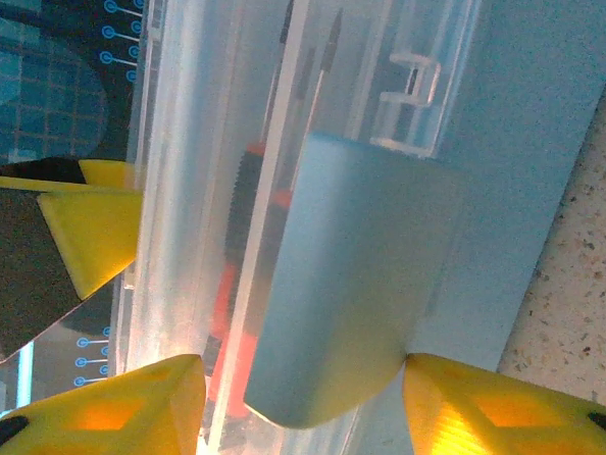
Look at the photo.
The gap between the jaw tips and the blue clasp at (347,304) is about 27mm.
